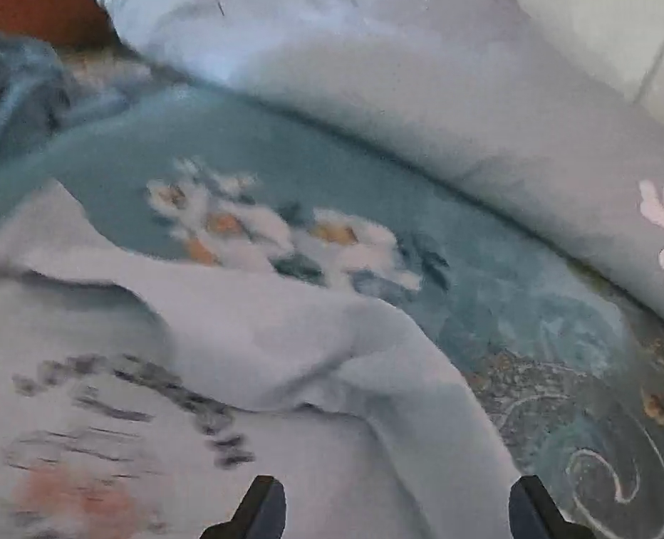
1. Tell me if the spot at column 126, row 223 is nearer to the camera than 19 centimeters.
nope
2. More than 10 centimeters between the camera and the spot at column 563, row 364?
yep
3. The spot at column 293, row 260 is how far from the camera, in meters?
0.271 meters
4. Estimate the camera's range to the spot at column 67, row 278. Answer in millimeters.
198 millimeters
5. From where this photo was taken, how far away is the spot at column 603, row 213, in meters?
0.300 meters
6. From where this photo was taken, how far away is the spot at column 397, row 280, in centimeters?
26.8 centimeters
